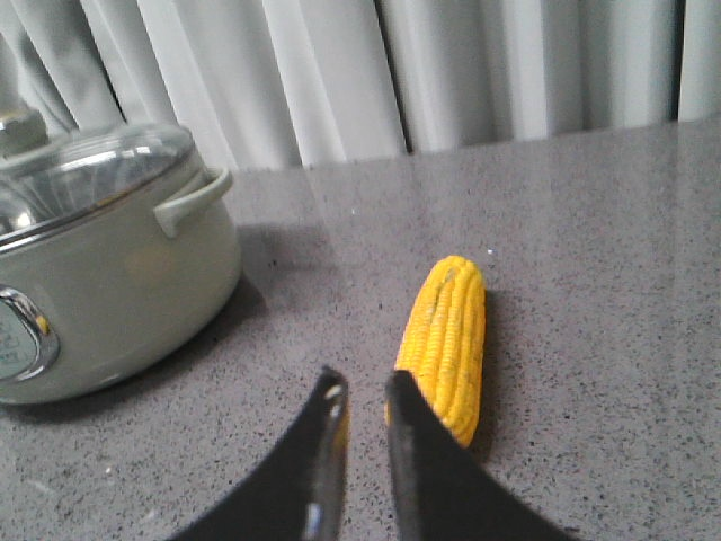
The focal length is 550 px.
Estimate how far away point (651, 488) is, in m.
0.26
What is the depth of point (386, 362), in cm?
37.4
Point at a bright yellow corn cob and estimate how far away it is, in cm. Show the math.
Pixel: (442, 348)
Edges: (400, 347), (481, 352)
Size in pixels = √((481 - 400)² + (352 - 347)²) = 81 px
True size ≈ 4.6 cm
Depth = focal length · true size / size in pixels = 550 · 4.6 / 81 = 31.2 cm
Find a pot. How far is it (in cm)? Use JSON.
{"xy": [121, 250], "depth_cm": 36.8}
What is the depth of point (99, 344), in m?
0.38
